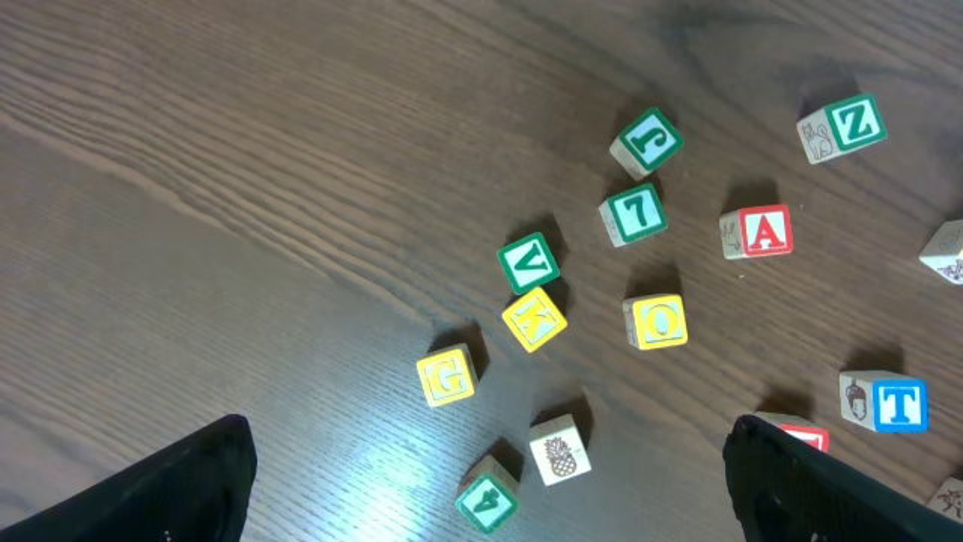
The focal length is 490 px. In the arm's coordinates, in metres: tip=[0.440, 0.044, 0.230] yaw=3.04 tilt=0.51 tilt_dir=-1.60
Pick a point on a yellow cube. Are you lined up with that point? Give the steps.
Yellow cube: at (536, 322)
Spot straight below the gripper: (497, 339)
Offset right in the image ≈ 0.025 m
Offset up in the image ≈ 0.013 m
Image right, in the arm's axes = (cos(yaw), sin(yaw)) = (cos(3.04), sin(3.04)) = (-0.995, 0.101)
Image up, in the arm's axes = (-sin(yaw), cos(yaw)) = (-0.101, -0.995)
Move = offset right · image right + offset up · image up = 0.025 · (-0.995, 0.101) + 0.013 · (-0.101, -0.995) = (-0.026, -0.010) m
Goal = tip + move = (0.440, 0.044) + (-0.026, -0.010) = (0.414, 0.034) m
Distance to move = √((-0.026)² + (-0.010)²) = 0.028 m
Lined up (within 0.02 m)? 0.028 ≥ 0.02, so no
